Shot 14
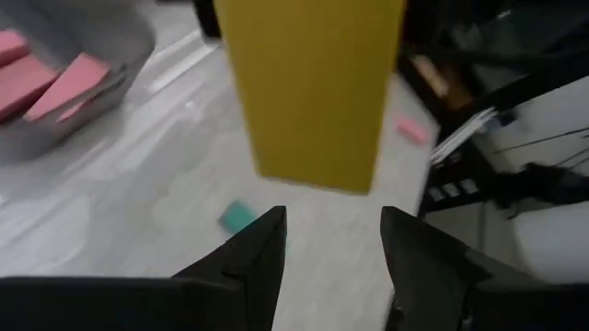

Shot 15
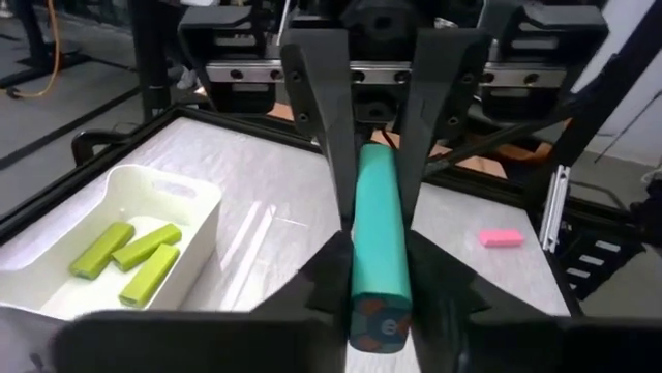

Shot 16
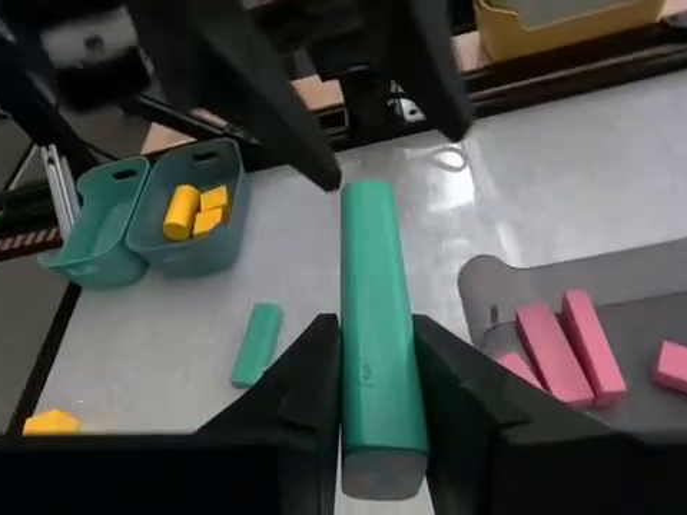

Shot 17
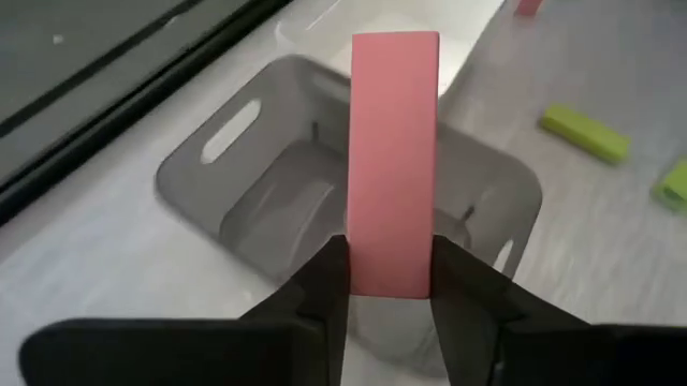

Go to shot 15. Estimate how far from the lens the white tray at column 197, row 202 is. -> Approximately 42.7 centimetres.
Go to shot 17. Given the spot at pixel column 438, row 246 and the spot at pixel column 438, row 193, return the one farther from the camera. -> the spot at pixel column 438, row 193
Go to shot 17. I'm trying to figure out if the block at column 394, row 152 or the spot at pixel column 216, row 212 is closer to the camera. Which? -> That would be the block at column 394, row 152.
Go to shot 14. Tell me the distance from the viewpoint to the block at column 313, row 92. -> Around 5.5 centimetres.
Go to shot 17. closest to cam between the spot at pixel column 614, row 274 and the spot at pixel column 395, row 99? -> The spot at pixel column 395, row 99 is closer to the camera.
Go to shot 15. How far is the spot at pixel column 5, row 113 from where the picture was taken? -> That's 213.0 centimetres.
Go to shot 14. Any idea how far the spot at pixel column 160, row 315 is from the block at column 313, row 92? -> It's about 4.2 centimetres.
